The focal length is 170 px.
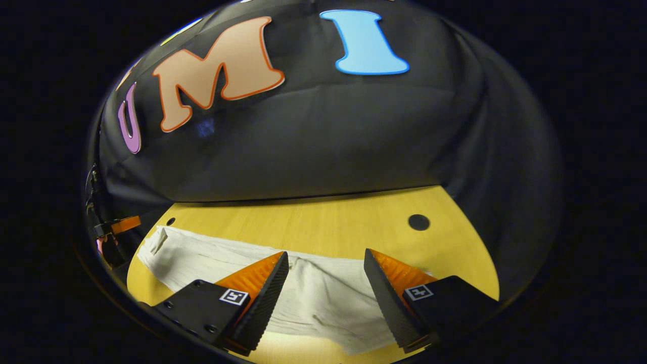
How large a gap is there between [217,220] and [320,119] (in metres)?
0.41

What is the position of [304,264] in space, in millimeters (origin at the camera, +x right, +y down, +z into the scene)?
(-33, 153, 247)

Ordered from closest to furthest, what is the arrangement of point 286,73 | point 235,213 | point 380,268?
point 380,268 < point 286,73 < point 235,213

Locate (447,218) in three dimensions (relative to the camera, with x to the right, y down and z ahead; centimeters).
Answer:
(29.5, 8.7, 29.6)

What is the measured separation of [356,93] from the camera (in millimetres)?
266

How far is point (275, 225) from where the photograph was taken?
0.36 m

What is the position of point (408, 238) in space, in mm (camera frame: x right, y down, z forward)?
(170, 119, 277)

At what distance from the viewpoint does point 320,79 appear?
0.818 feet

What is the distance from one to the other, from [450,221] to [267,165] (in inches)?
17.76

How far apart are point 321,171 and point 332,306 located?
0.30 metres

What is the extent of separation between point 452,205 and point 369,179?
0.25 m

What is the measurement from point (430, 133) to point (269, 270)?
0.42 metres

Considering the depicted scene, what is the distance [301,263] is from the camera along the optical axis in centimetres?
25.0

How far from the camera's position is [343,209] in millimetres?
384

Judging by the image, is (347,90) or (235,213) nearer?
(347,90)

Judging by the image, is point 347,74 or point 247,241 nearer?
point 347,74

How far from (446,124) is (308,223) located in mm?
440

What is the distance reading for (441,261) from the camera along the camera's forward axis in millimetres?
209

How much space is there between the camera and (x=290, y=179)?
371 mm

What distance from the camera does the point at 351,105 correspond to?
27.9 cm

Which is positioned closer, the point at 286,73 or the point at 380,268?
the point at 380,268

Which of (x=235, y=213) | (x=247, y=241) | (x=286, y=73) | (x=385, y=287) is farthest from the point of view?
(x=235, y=213)

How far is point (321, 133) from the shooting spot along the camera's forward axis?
30.8 cm
